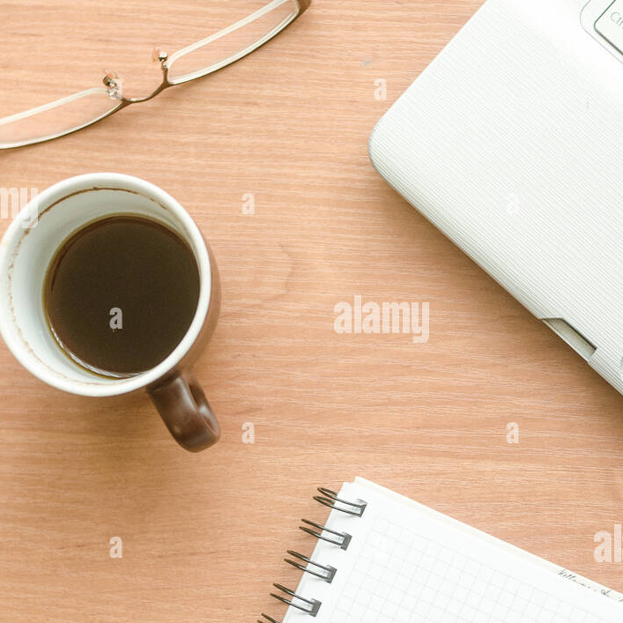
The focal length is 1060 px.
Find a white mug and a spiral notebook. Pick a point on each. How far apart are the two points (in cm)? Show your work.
White mug: pixel (33, 321), depth: about 35.0 cm
Spiral notebook: pixel (466, 619), depth: about 38.3 cm
Gap in the image plane: about 18.1 cm
Depth gap = 38.3 - 35.0 = 3.3 cm
Straight-line distance = sqrt(gap in the image plane^2 + depth gap^2) = sqrt(18.1^2 + 3.3^2) = 18.4 cm
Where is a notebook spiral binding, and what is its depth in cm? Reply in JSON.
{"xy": [294, 597], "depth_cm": 38.1}
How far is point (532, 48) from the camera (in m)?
0.363
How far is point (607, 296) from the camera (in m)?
0.364
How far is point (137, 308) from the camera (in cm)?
36.5
